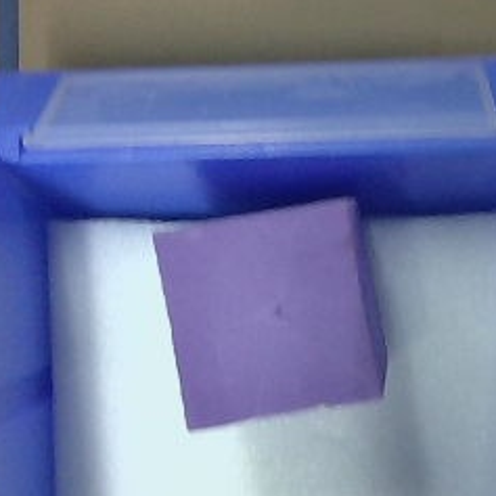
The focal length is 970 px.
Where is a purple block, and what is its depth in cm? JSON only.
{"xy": [268, 308], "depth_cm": 29.2}
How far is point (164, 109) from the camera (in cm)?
30.7
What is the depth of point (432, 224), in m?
0.321
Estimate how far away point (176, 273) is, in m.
0.294
